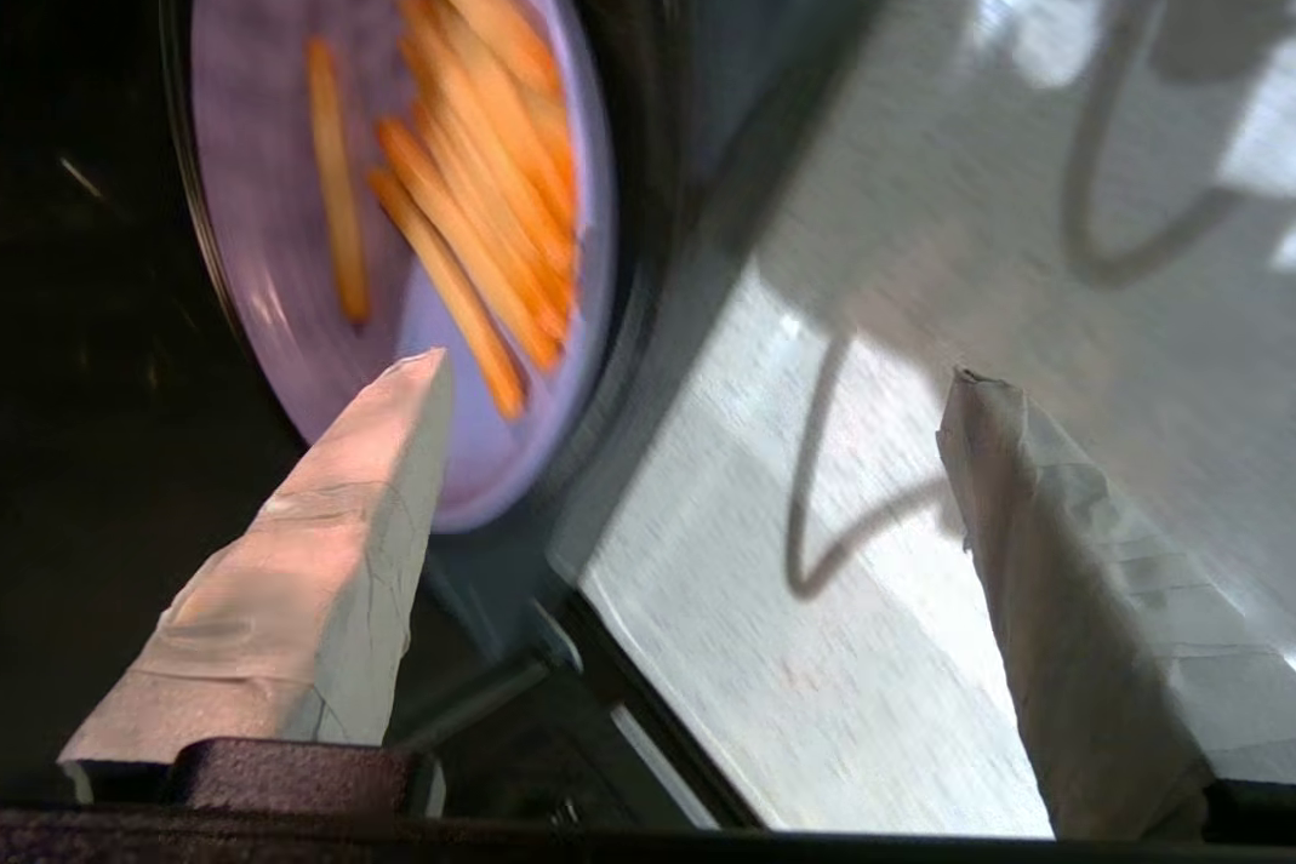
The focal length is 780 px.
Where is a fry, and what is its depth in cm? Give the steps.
Location: (330, 150)
Edge pixels: (313, 37), (358, 323)
Apparent span = √((358 - 313)² + (323 - 37)²) = 290 px
True span ≈ 9.3 cm
Depth = focal length · true span / apparent span = 780 · 9.3 / 290 = 25.0 cm
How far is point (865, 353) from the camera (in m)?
0.234
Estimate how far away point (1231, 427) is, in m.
0.180
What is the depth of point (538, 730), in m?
0.336
